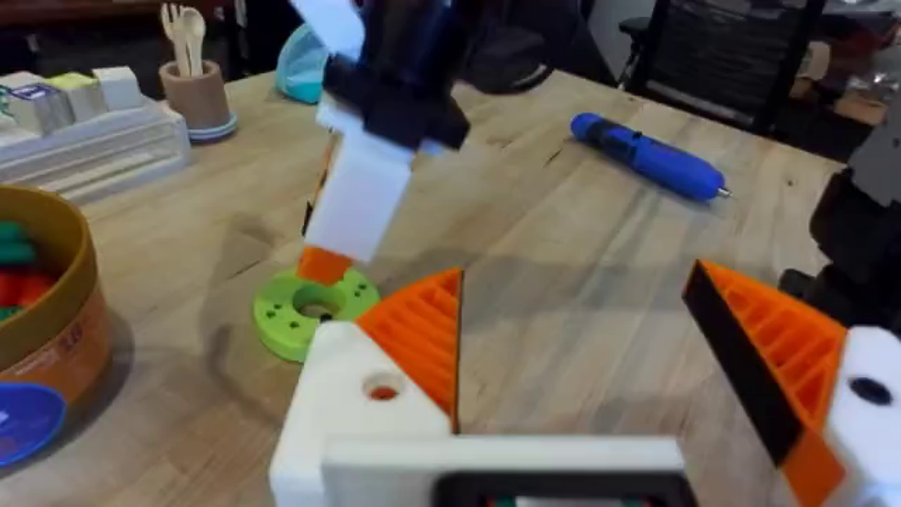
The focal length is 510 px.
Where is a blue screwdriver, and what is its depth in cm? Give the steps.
Position in the image: (648, 152)
Edges: (641, 175), (658, 141)
Size in pixels = √((658 - 641)² + (175 - 141)²) = 38 px
True size ≈ 4.4 cm
Depth = focal length × true size / size in pixels = 510 × 4.4 / 38 = 59.1 cm
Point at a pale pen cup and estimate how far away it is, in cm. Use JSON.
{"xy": [194, 88], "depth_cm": 52.5}
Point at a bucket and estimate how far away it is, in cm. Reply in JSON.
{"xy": [57, 352], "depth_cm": 25.1}
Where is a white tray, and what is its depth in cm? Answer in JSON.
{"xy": [85, 134], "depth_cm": 45.2}
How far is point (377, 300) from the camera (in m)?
0.384
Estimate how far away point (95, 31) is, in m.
2.624
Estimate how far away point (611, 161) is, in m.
0.663
